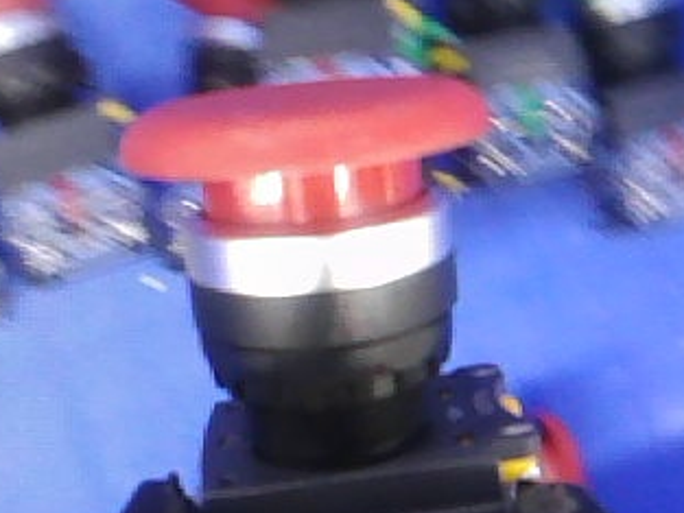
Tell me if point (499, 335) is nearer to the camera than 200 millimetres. Nope
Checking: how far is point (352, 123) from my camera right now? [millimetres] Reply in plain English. The camera sees point (352, 123) at a depth of 98 millimetres.
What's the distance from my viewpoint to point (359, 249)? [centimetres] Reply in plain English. Seen from the camera, point (359, 249) lies at a depth of 10.2 centimetres.
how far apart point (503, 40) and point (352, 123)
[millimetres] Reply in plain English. A straight line from point (503, 40) to point (352, 123) would be 194 millimetres long.
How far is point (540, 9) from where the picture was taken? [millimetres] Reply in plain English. In camera coordinates, point (540, 9) has a depth of 285 millimetres.
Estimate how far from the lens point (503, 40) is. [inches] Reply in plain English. Seen from the camera, point (503, 40) lies at a depth of 11.1 inches.
